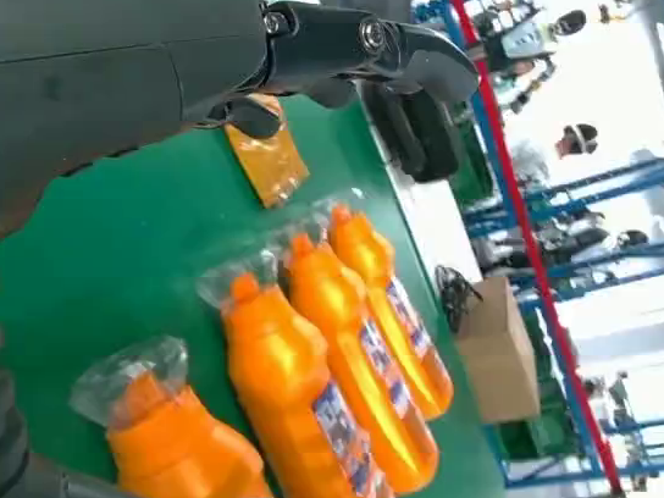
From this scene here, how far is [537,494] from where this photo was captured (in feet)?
10.233

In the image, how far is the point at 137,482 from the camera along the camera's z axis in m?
0.274

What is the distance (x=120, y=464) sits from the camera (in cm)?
28.0

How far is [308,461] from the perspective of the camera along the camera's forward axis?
0.383m
